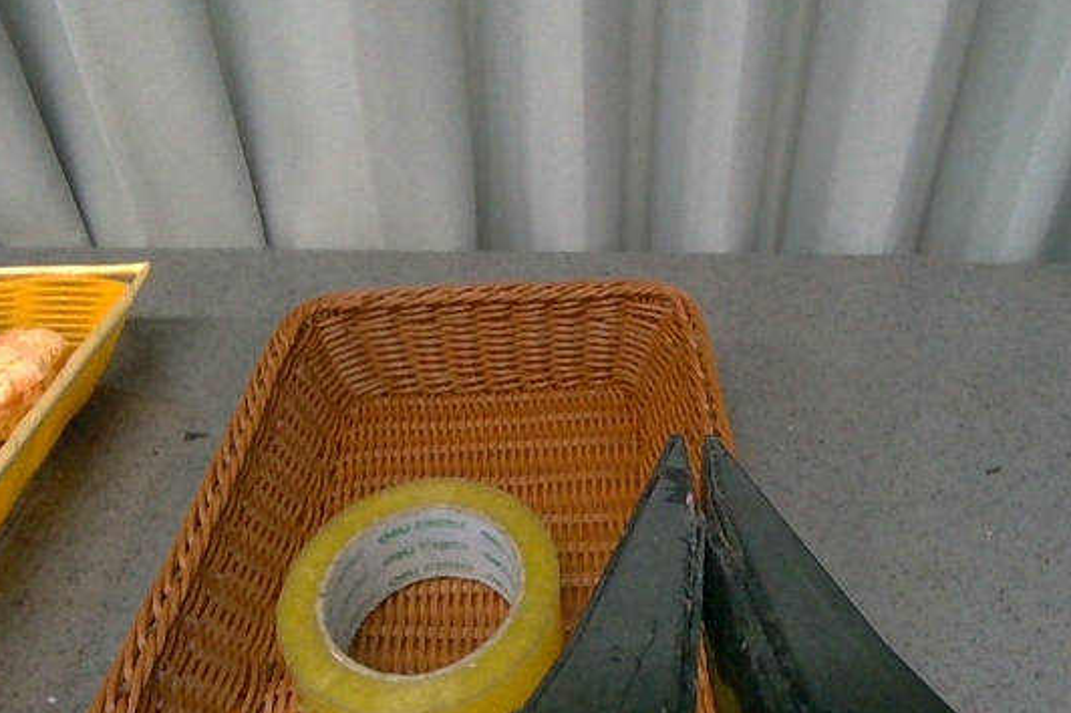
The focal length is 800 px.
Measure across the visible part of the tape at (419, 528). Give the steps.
Physical size ≈ 10.9 cm
Edges: (276, 614), (560, 614)
Size in pixels = 560 - 276 = 284 px
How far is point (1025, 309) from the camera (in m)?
0.599
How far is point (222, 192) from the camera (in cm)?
62.8
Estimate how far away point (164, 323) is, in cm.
57.2
